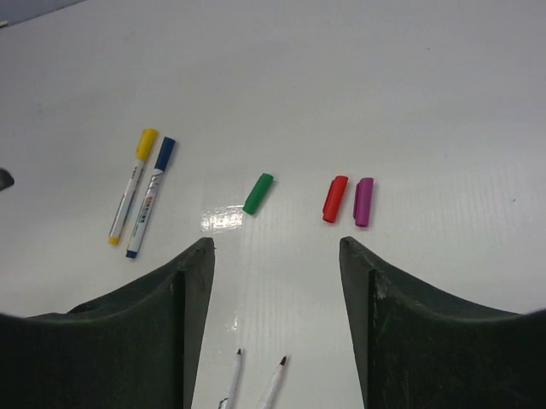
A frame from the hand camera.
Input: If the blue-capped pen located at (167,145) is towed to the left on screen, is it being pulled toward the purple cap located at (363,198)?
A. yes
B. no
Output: B.
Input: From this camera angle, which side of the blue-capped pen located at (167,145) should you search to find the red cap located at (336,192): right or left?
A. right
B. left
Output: A.
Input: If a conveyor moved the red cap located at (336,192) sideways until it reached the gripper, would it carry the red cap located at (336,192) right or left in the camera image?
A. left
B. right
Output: A.
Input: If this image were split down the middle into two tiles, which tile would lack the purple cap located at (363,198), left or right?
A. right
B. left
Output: B.
